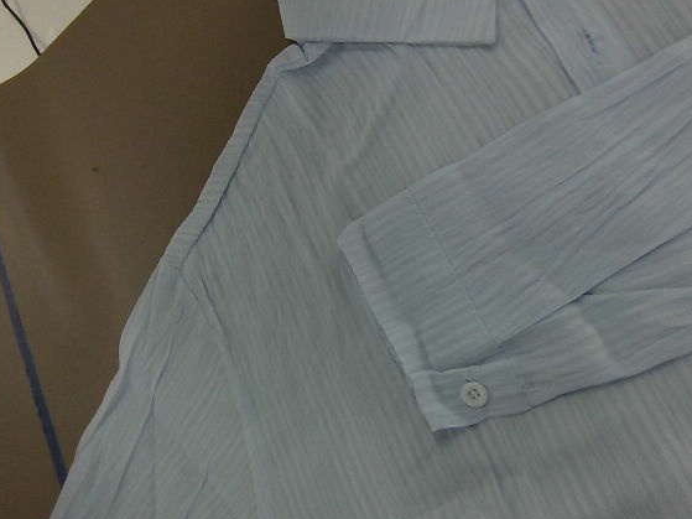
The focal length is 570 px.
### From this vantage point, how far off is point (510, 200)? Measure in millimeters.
Roughly 275 mm.

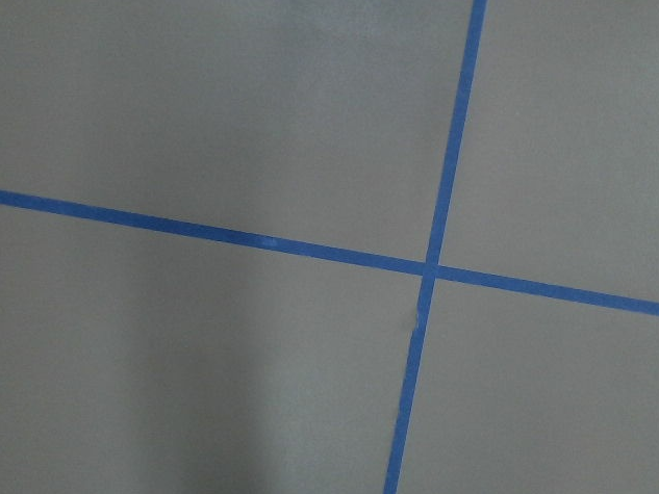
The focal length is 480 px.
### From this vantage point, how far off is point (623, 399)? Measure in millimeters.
Roughly 369 mm.

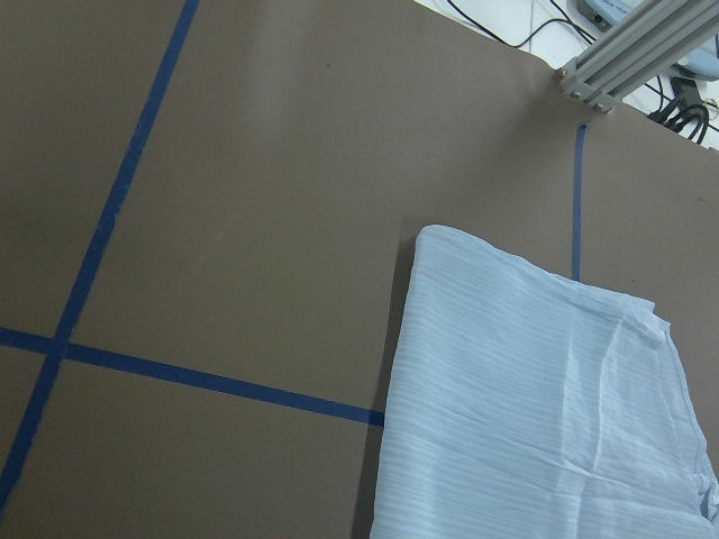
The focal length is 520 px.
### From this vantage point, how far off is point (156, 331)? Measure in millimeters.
Roughly 341 mm.

